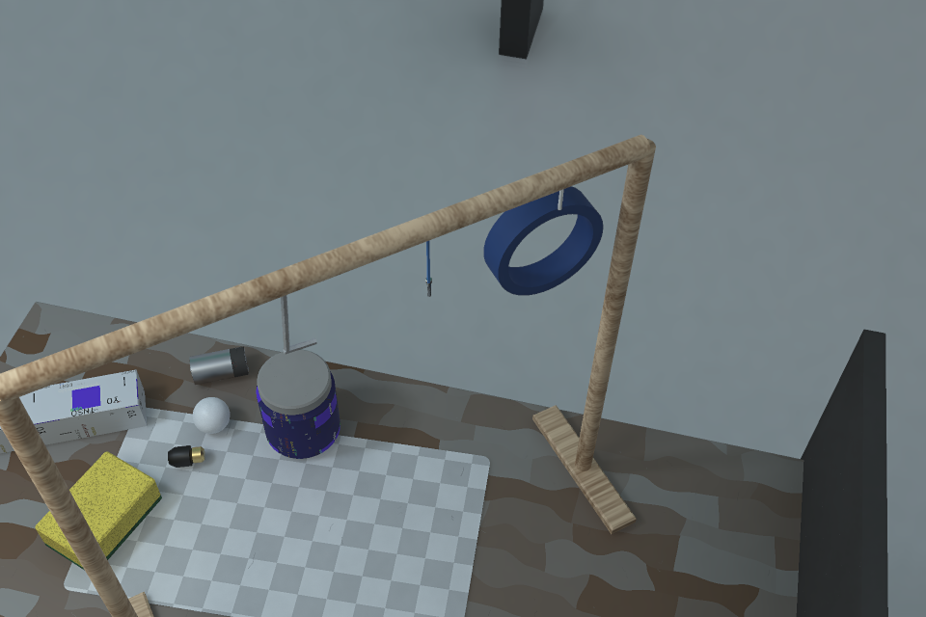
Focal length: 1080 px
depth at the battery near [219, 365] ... 1.21 m
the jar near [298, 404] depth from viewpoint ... 1.09 m
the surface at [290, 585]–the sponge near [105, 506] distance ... 0.20 m
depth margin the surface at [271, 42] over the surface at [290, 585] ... 1.93 m
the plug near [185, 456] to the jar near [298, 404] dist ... 0.15 m
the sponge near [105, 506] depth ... 1.08 m
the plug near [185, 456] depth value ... 1.14 m
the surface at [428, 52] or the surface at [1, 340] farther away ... the surface at [428, 52]
